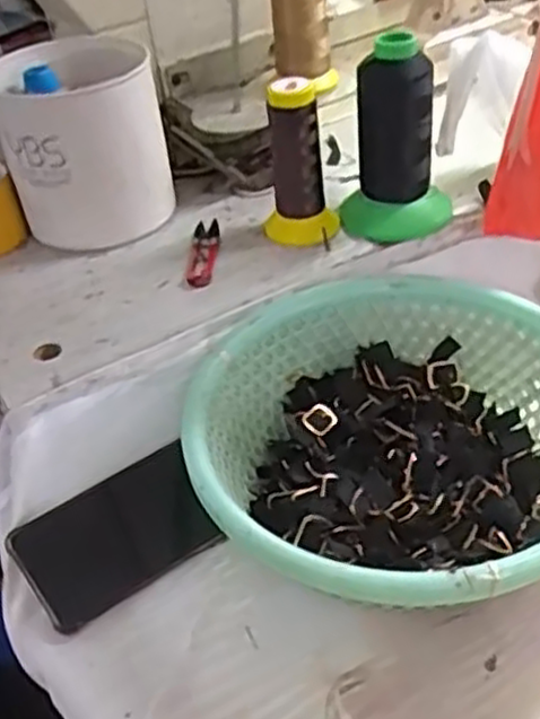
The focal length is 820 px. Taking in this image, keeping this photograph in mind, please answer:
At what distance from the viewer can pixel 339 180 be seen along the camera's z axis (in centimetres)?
73.0

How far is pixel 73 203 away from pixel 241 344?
0.210 meters

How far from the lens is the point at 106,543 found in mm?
526

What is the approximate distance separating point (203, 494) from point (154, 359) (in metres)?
0.138

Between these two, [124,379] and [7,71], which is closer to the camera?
[124,379]

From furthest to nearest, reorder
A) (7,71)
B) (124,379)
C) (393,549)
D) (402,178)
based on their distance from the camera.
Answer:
(7,71) → (402,178) → (124,379) → (393,549)

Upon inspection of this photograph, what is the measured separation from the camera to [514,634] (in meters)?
0.468

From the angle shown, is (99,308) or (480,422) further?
(99,308)

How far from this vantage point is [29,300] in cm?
63.6

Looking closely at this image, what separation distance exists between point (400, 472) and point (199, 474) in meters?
0.122

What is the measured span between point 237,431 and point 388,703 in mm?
203

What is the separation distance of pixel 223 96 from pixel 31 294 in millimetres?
258

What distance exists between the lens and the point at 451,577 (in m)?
0.397

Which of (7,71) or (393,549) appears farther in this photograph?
(7,71)

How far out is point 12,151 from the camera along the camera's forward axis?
26.07 inches

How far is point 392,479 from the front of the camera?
19.63 inches

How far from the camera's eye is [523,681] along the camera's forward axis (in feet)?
1.463

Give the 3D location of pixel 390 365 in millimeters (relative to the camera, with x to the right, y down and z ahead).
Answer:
(86, 5, 591)

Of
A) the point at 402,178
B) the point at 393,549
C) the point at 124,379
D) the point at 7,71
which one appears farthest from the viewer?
the point at 7,71

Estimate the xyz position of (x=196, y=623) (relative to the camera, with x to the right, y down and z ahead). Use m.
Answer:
(-0.046, 0.163, 0.496)

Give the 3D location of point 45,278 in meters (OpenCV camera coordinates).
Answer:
(-0.175, -0.062, 0.657)

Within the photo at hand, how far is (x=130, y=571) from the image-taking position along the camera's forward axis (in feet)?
1.720

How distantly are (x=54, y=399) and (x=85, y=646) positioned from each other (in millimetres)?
161
